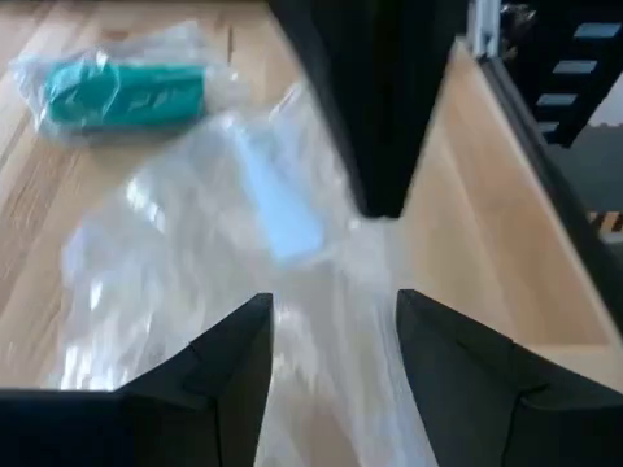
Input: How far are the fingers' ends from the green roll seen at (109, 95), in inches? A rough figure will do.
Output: 9 in
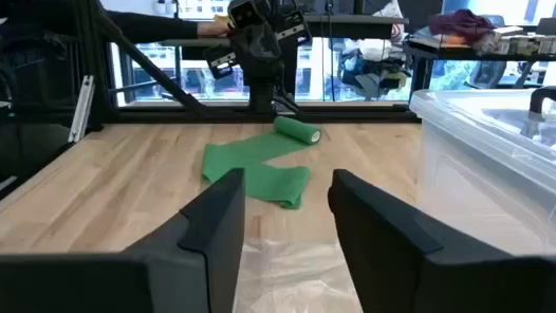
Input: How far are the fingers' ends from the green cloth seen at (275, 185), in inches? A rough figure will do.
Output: 15 in
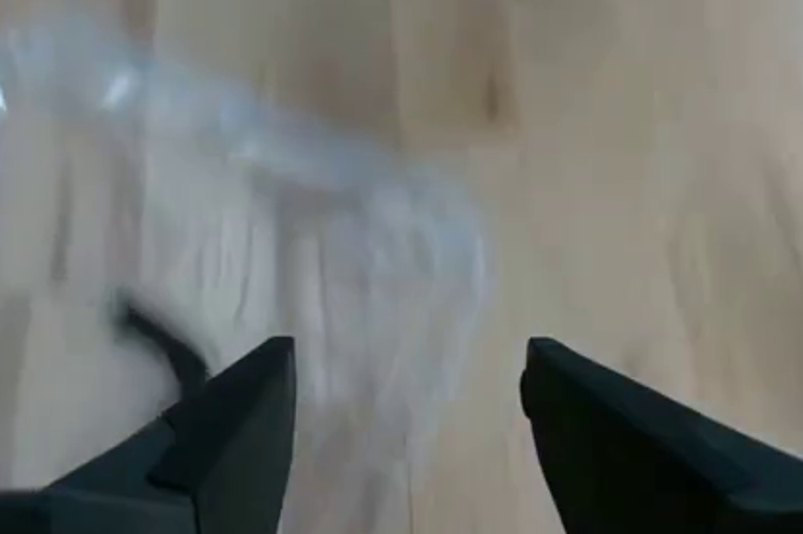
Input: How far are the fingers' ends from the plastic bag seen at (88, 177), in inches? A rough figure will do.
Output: 6 in
